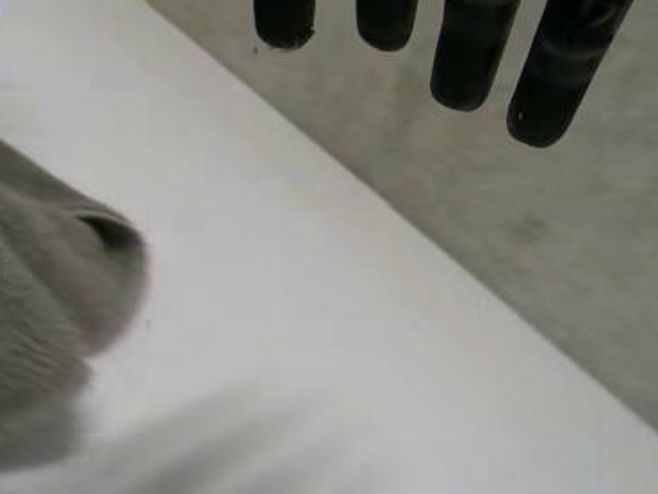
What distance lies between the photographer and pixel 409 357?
522 mm

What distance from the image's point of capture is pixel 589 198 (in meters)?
0.671

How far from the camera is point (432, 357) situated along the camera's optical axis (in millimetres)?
540

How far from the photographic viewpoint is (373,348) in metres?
0.504

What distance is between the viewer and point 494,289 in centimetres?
71.8

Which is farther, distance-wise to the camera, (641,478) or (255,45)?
(255,45)

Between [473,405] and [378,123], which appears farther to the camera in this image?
[378,123]

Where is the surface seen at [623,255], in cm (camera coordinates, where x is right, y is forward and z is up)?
(26.4, 66.3, -0.9)

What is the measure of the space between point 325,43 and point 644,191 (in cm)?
35.1

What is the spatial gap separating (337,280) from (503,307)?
0.218 metres

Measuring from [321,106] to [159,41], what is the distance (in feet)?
0.634

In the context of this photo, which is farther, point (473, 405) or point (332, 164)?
point (332, 164)

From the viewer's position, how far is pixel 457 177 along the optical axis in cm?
72.5

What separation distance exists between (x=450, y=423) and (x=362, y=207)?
10.30 inches

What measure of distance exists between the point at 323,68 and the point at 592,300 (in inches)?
14.32

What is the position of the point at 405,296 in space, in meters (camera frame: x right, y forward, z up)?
(0.062, 0.591, -0.042)

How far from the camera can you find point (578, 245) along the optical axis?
680mm

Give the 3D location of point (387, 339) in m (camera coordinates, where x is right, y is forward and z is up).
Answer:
(0.043, 0.523, -0.069)

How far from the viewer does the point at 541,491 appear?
0.498 m

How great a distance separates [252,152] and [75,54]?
18.2 centimetres

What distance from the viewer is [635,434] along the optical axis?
0.633 metres
